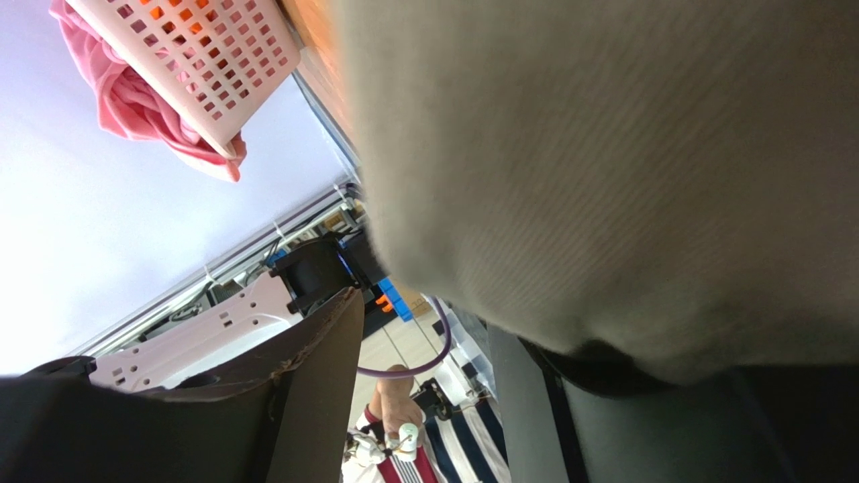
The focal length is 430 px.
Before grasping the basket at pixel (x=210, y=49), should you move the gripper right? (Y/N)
N

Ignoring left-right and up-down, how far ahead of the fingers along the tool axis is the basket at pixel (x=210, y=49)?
About 21.7 centimetres

